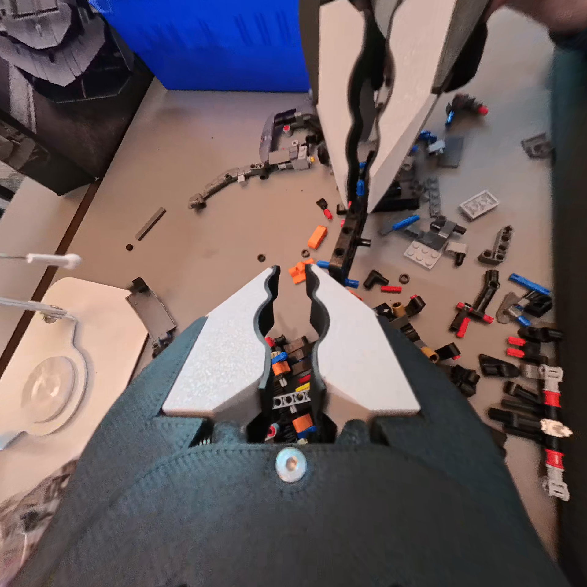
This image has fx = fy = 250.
**Question:** Pixel [425, 44] — depth? No need to be exact.
**Answer:** 4 inches

**Question:** Which one is less deep in the scene, pixel [102, 57] or pixel [572, 142]?
**Answer:** pixel [572, 142]

**Question:** 20 inches: is pixel [575, 278] farther than that from the camera?
**Answer:** nope

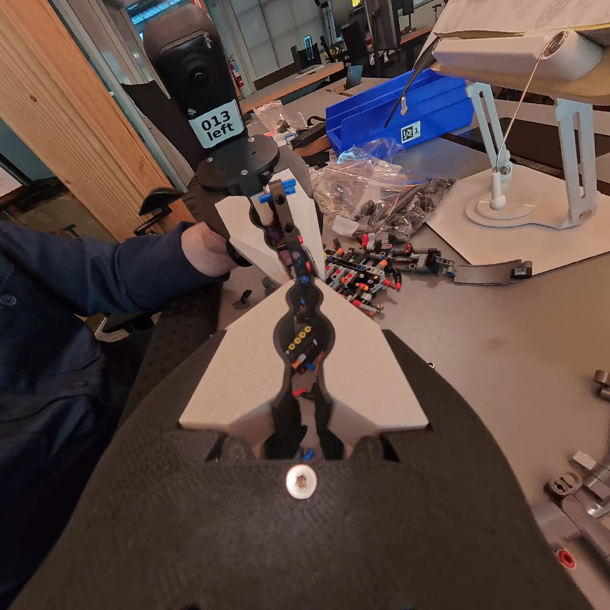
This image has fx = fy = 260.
**Question:** Pixel [182, 291] — depth? No need to be exact.
**Answer:** 15 inches

**Question:** Which one is less deep in the scene, pixel [262, 487] or pixel [35, 267]?
**Answer:** pixel [262, 487]

**Question:** 7.2 inches: is pixel [330, 321] farther than that from the camera?
**Answer:** nope

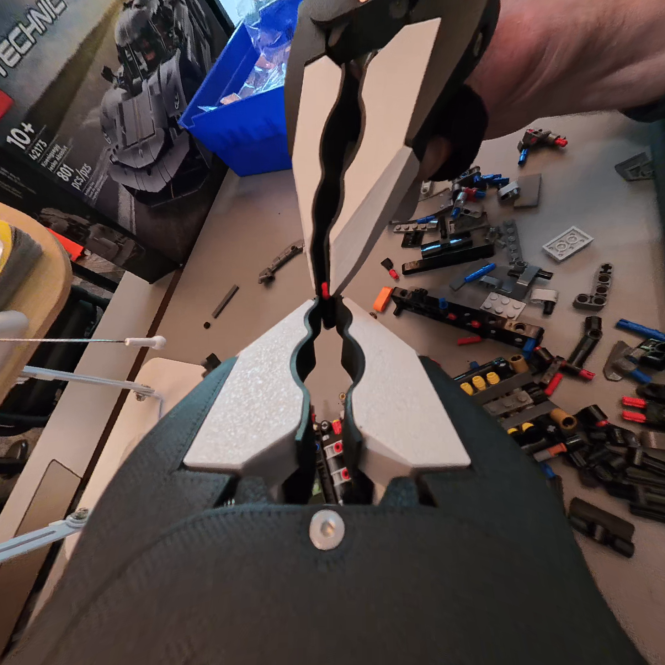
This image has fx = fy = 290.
**Question:** Pixel [84, 474] — depth? No need to be exact.
**Answer:** 14 inches

**Question:** Which one is less deep in the scene, pixel [624, 184] or pixel [105, 46]?
**Answer:** pixel [624, 184]

**Question:** 50 inches: is pixel [21, 452] farther than that from the camera?
**Answer:** yep

